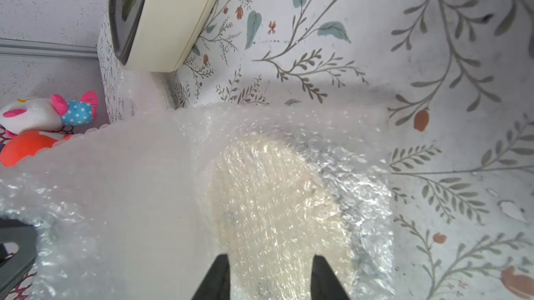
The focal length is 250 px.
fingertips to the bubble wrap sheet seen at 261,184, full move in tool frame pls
8 mm left; 42 mm down; 101 mm forward
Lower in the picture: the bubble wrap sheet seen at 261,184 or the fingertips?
the fingertips
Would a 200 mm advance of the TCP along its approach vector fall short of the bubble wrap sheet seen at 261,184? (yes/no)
no
